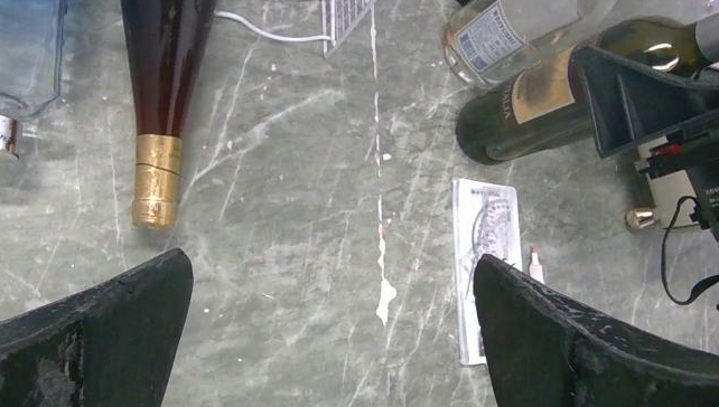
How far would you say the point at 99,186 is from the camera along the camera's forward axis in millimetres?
338

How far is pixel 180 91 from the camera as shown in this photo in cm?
33.5

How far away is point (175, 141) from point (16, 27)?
0.109m

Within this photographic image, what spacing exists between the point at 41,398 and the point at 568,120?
15.47 inches

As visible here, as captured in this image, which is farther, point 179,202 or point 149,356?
point 179,202

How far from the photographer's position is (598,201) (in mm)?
571

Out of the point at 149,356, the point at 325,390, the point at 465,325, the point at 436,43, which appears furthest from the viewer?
the point at 436,43

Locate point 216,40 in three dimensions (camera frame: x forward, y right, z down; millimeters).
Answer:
(399, -119, -136)

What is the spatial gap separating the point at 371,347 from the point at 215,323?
0.430 ft

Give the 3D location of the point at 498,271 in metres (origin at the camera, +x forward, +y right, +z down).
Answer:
(0.126, 0.036, 0.018)

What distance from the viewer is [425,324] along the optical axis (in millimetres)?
434

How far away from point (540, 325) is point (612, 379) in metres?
0.026

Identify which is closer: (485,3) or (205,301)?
(205,301)

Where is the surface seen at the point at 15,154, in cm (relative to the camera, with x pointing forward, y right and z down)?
(28.0, -20.4, -2.9)

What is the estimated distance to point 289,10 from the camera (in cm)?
43.6

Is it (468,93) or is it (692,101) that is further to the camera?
(468,93)

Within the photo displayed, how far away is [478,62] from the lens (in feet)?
1.564

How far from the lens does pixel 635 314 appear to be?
0.563 meters

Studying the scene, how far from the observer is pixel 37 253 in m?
0.314

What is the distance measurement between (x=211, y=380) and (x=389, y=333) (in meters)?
0.151

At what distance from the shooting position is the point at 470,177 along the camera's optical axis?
1.615 feet

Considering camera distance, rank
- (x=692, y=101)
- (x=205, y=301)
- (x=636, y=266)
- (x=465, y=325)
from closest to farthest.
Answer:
(x=692, y=101), (x=205, y=301), (x=465, y=325), (x=636, y=266)

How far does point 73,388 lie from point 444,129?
0.439 metres
